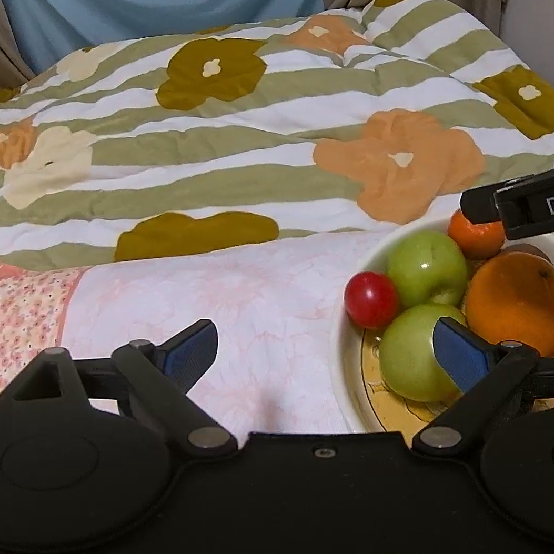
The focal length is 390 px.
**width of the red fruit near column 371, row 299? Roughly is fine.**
3 cm

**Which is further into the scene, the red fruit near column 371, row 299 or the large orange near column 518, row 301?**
the red fruit

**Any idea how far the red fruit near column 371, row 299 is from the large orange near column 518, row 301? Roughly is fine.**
8 cm

